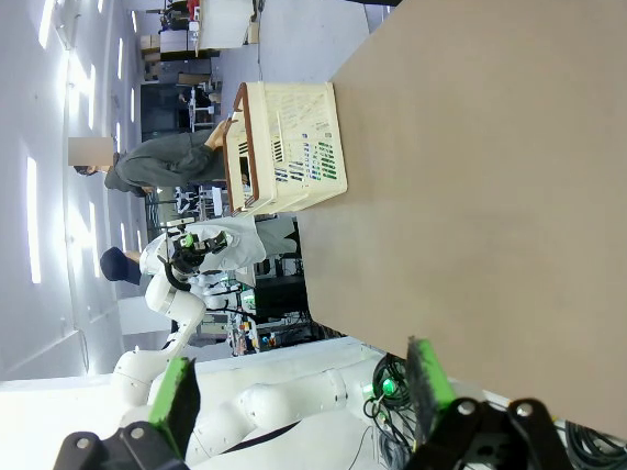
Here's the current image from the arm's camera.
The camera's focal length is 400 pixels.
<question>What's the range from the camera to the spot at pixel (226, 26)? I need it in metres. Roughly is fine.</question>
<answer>4.7</answer>
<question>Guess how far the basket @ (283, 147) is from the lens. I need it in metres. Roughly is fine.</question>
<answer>0.8</answer>
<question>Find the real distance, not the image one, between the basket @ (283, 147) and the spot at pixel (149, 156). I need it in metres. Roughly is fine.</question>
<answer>1.3</answer>
